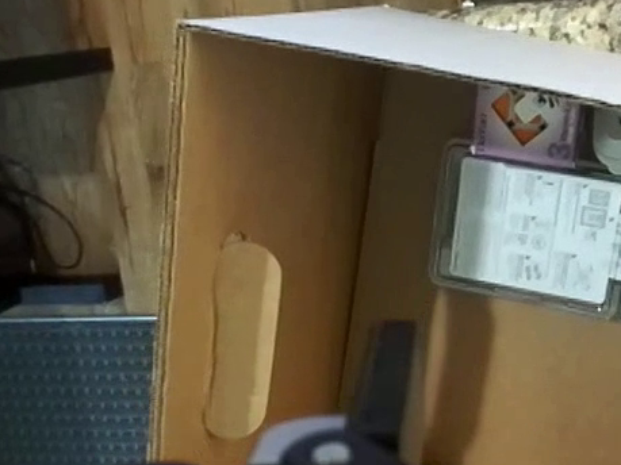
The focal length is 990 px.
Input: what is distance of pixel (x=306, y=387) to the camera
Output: 645mm
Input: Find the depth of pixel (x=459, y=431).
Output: 688mm
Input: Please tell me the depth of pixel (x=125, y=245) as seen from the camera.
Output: 1788mm
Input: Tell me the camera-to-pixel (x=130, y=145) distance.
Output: 1735mm
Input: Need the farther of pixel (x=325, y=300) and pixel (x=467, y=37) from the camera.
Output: pixel (x=325, y=300)
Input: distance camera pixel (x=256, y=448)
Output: 574mm
